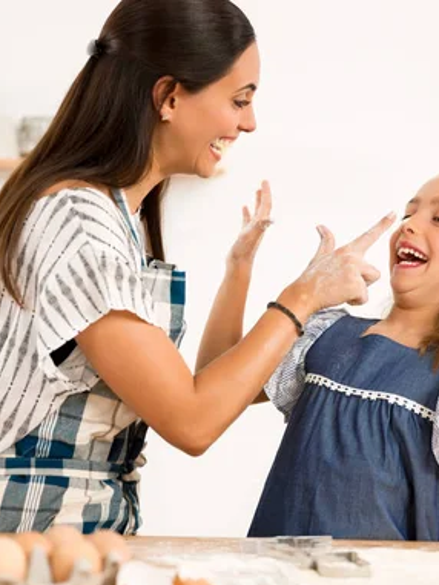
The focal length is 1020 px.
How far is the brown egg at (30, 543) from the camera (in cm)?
86.2
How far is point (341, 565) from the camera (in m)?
0.985
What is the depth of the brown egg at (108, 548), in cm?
88.2
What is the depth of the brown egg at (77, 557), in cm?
83.7
